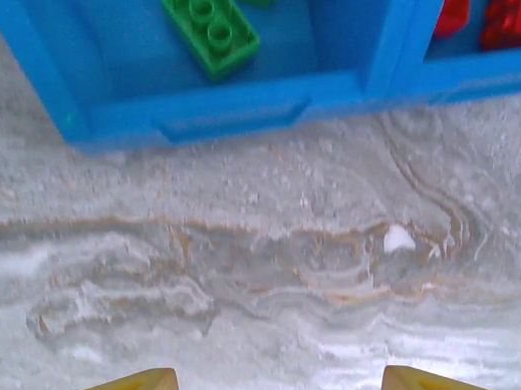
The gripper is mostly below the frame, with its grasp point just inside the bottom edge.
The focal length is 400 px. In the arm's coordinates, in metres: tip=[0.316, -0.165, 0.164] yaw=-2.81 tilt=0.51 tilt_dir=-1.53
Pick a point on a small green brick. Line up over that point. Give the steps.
Small green brick: pixel (222, 40)
Going straight down, the gripper lands at: (240, 308)
Error right in the picture ~ -0.011 m
Error up in the picture ~ 0.152 m
Picture right, in the arm's axes = (cos(yaw), sin(yaw)) = (cos(-2.81), sin(-2.81)) = (-0.946, -0.326)
Picture up, in the arm's axes = (-sin(yaw), cos(yaw)) = (0.326, -0.946)
Move = error right * picture right + error up * picture up = -0.011 * (-0.946, -0.326) + 0.152 * (0.326, -0.946) = (0.060, -0.140) m
Goal = tip + move = (0.316, -0.165) + (0.060, -0.140) = (0.376, -0.305) m
Distance to move = sqrt(0.060**2 + (-0.140)**2) = 0.152 m
Lined up before moving (within 0.02 m)? 0.152 >= 0.02, so no
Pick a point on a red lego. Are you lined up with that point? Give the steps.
Red lego: pixel (516, 22)
Going straight down, the gripper lands at: (240, 308)
Error right in the picture ~ 0.158 m
Error up in the picture ~ 0.167 m
Picture right, in the arm's axes = (cos(yaw), sin(yaw)) = (cos(-2.81), sin(-2.81)) = (-0.946, -0.326)
Picture up, in the arm's axes = (-sin(yaw), cos(yaw)) = (0.326, -0.946)
Move = error right * picture right + error up * picture up = 0.158 * (-0.946, -0.326) + 0.167 * (0.326, -0.946) = (-0.095, -0.209) m
Goal = tip + move = (0.316, -0.165) + (-0.095, -0.209) = (0.221, -0.374) m
Distance to move = sqrt((-0.095)**2 + (-0.209)**2) = 0.230 m
Lined up (within 0.02 m)? 0.230 >= 0.02, so no
